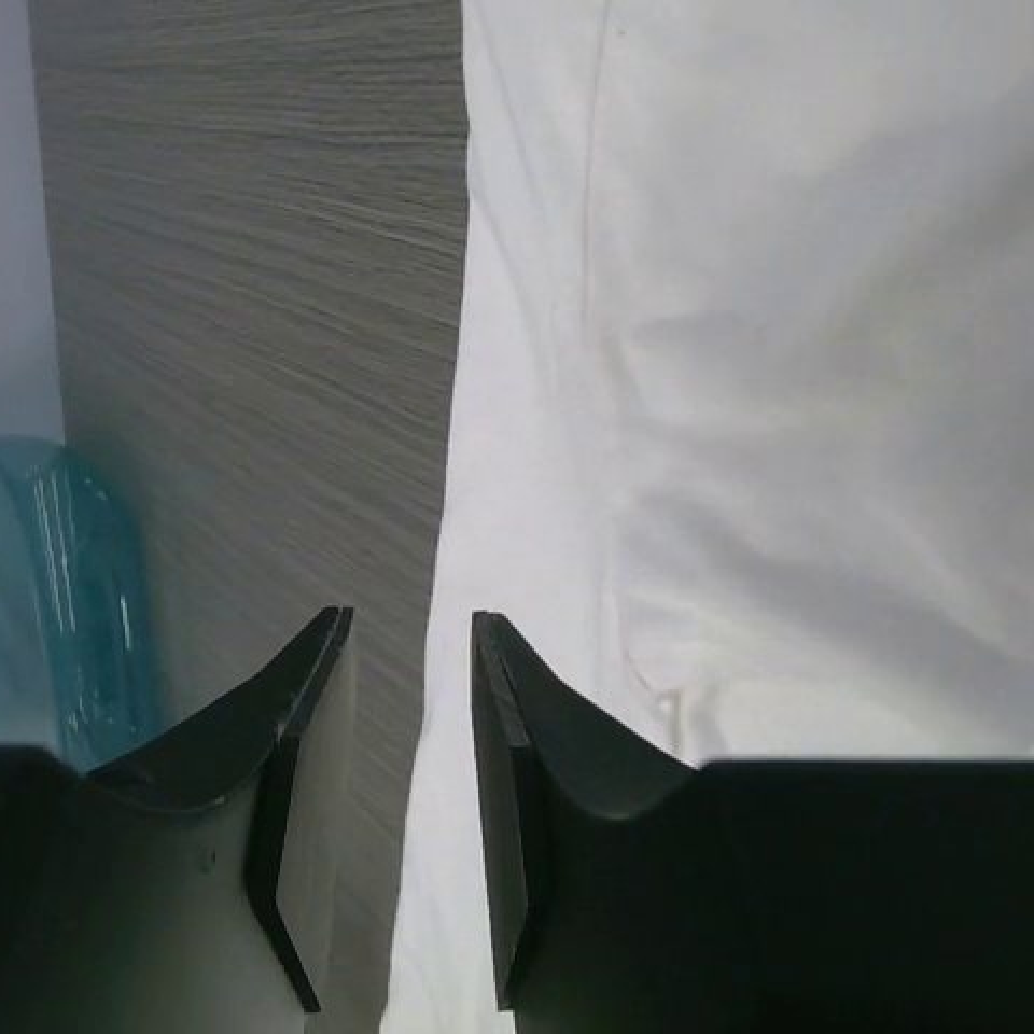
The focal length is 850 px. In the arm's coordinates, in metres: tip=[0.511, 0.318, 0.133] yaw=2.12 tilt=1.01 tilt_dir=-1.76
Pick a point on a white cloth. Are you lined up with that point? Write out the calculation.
White cloth: pixel (778, 479)
Spot straight below the gripper: (730, 518)
Gap right in the picture ≈ 0.012 m
Gap up in the picture ≈ 0.012 m
Picture right, in the arm's axes = (cos(yaw), sin(yaw)) = (cos(2.12), sin(2.12)) = (-0.522, 0.853)
Picture up, in the arm's axes = (-sin(yaw), cos(yaw)) = (-0.853, -0.522)
Move = gap right × picture right + gap up × picture up = 0.012 × (-0.522, 0.853) + 0.012 × (-0.853, -0.522) = (-0.017, 0.004) m
New position = tip + move = (0.511, 0.318) + (-0.017, 0.004) = (0.494, 0.322) m
Length of the move = √((-0.017)² + 0.004²) = 0.017 m
Lined up (within 0.02 m)? 0.017 < 0.02, so yes
